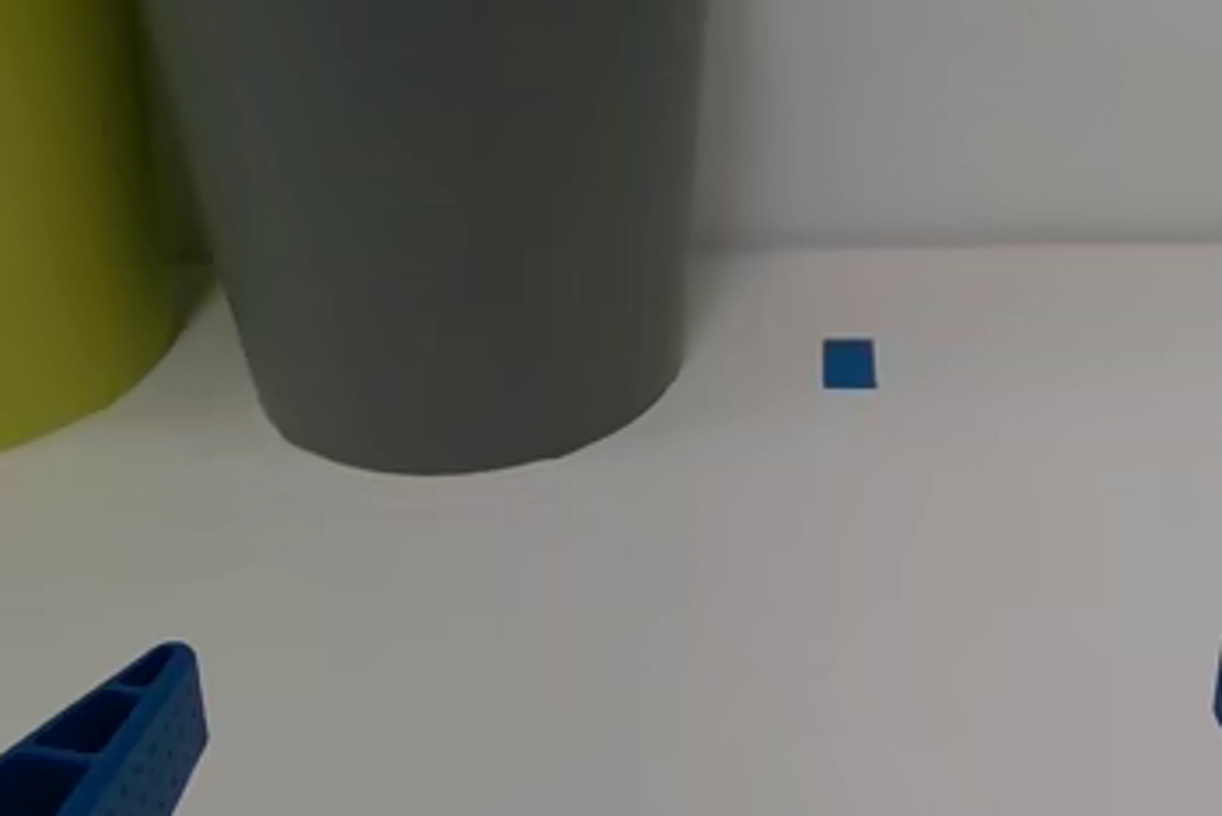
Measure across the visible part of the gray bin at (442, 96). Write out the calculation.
Physical span ≈ 16.8 cm
Edge pixels: (159, 87), (698, 87)
Apparent span = 698 - 159 = 539 px
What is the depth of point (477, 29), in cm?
37.7
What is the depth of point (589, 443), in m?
0.463
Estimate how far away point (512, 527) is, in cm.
42.1
